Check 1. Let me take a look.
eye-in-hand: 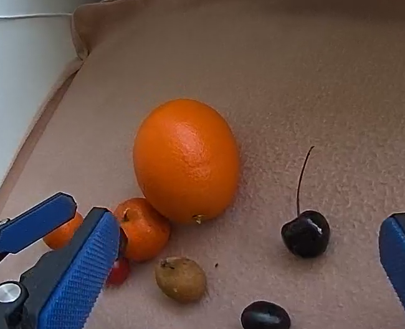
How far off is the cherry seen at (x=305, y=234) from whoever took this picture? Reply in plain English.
Approximately 7.3 inches.
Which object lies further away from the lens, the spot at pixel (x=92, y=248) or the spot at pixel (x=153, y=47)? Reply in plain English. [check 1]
That's the spot at pixel (x=153, y=47).
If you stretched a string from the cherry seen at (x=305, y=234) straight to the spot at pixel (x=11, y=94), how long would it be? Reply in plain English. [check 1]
13.2 inches or so.
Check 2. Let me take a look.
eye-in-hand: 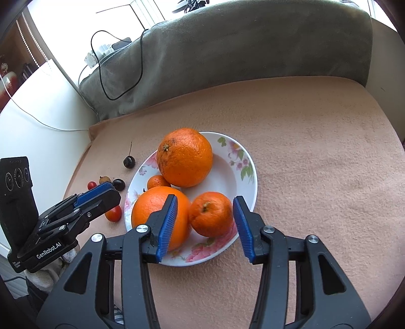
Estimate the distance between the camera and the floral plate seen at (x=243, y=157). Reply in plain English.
It's 6.9 inches away.
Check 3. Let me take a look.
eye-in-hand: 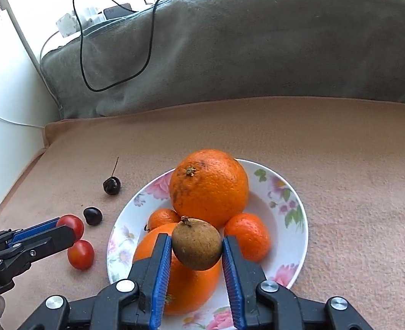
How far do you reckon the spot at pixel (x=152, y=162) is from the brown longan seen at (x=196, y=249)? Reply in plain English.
Approximately 9.3 inches.
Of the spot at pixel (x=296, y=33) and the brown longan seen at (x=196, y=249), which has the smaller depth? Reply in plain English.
The brown longan seen at (x=196, y=249) is closer.
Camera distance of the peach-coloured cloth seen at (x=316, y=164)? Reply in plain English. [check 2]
It's roughly 6.1 inches from the lens.
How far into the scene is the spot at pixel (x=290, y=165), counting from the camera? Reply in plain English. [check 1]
Approximately 9.0 inches.
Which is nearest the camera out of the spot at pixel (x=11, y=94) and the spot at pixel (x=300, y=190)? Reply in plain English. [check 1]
It looks like the spot at pixel (x=300, y=190) is nearer.
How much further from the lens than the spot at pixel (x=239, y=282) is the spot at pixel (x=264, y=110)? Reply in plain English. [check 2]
Around 4.8 inches deeper.
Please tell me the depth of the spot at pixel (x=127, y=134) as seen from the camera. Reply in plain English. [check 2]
Its depth is about 15.1 inches.
